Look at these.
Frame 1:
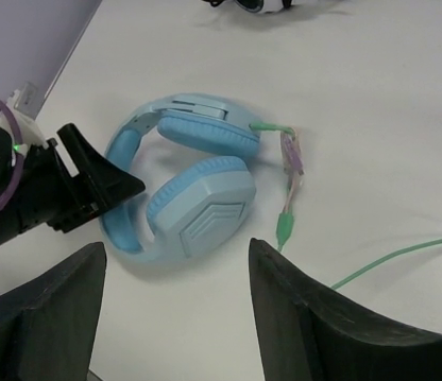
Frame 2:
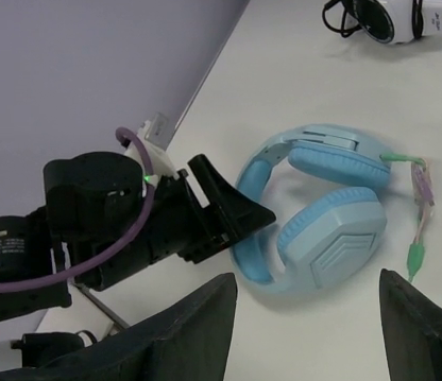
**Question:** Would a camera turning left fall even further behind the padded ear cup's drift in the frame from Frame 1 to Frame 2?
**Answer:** yes

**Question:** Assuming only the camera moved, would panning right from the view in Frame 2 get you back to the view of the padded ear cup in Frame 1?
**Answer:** yes

